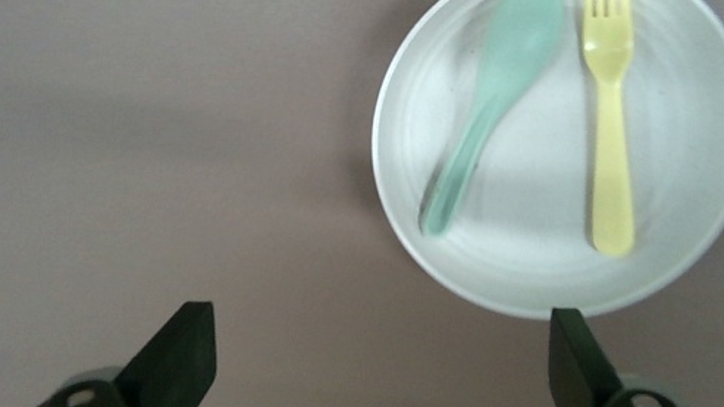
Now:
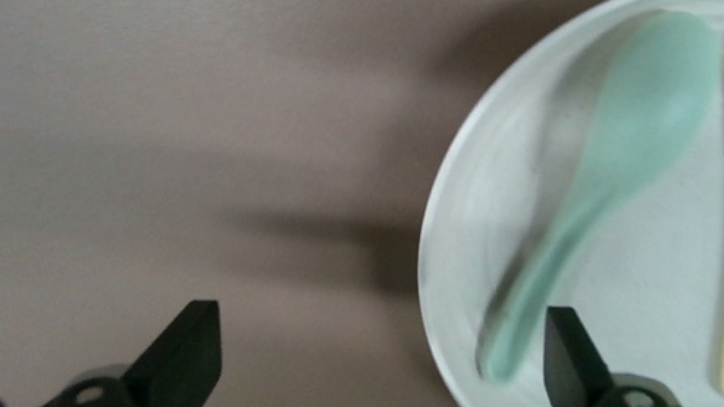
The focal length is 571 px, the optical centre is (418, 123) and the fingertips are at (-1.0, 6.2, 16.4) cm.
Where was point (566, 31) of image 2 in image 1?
out of view
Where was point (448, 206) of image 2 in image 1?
[393, 114]
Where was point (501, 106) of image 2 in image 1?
[421, 46]
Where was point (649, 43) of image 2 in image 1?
out of view
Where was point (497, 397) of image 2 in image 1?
[433, 247]
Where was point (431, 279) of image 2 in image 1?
[384, 164]
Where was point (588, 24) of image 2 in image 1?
out of view
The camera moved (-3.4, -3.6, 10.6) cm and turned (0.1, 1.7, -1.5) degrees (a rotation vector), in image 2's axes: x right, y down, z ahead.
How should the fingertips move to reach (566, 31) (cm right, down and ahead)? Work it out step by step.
Same point in image 1: out of view, so can't triangulate
Estimated depth: about 18.9 cm
Right of the camera = (x - centre x) * depth / focal length = (566 - 418) * 18.9 / 571 = 4.9 cm
Down from the camera = (y - centre y) * depth / focal length = (31 - 123) * 18.9 / 571 = -3.0 cm
From the fingertips = (right, down, depth) - fingertips = (4.9, -3.0, 18.9) - (-1.0, 6.2, 16.4) = (5.9, -9.2, 2.5) cm
Between the fingers? no
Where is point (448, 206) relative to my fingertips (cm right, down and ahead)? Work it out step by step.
Same point in image 1: (393, 114)
Lens distortion: small
With the camera's turn undone = (393, 114) rotated by (-0.1, -1.7, 1.5) degrees = (376, 114)
Parallax in y = 114 - 206 = -92 px
Pixels from centre = 114 - 123 = -9 px
Depth = (focal length * move down - pixels from centre * move ahead) / parallax = (571 * (-3.6) - (-9) * 10.6) / (-92) = (-2055.6 - (-95.4)) / (-92) = -1960.2 / (-92) = 21.3 cm
Right of the camera = (x - centre x) * depth / focal length = (448 - 418) * 21.3 / 571 = 1.1 cm
Down from the camera = (y - centre y) * depth / focal length = (206 - 123) * 21.3 / 571 = 3.1 cm
From the fingertips = (right, down, depth) - fingertips = (1.1, 3.1, 21.3) - (-1.0, 6.2, 16.4) = (2.1, -3.1, 4.9) cm
Between the fingers? no
